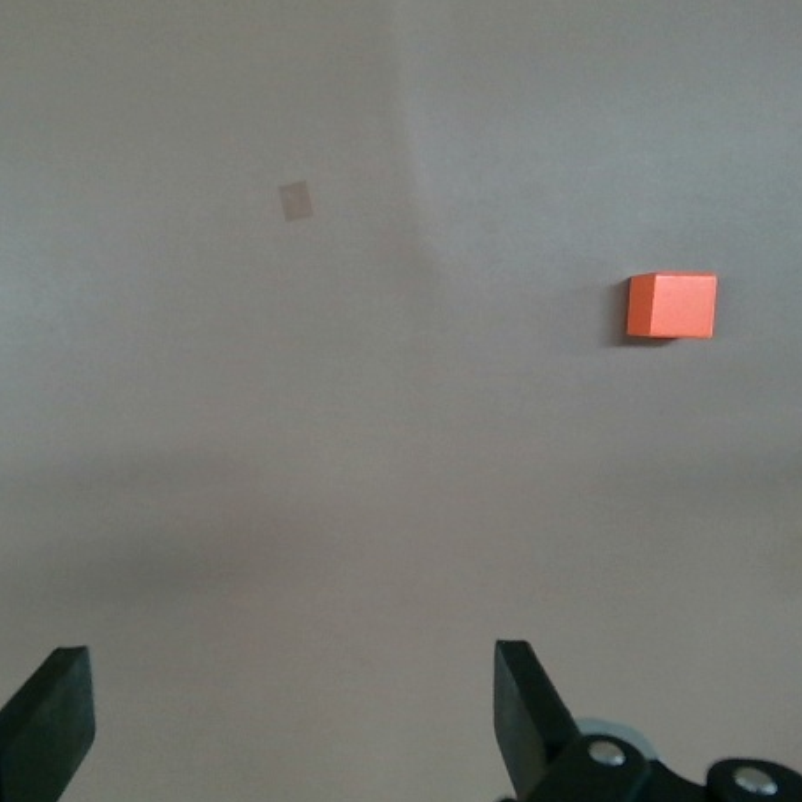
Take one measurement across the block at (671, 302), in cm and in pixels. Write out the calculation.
Actual size ≈ 5.0 cm
Edges: (671, 271), (671, 336)
Size in the image = 336 - 271 = 65 px
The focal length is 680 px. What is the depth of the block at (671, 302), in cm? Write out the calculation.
Depth = focal length * actual size / size in the image = 680 * 5.0 / 65 = 52.3 cm
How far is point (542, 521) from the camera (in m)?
0.59
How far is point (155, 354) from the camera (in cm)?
58.1
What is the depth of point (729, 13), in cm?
53.6
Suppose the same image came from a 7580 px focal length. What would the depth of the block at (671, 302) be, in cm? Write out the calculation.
Depth = focal length * actual size / size in the image = 7580 * 5.0 / 65 = 583.1 cm
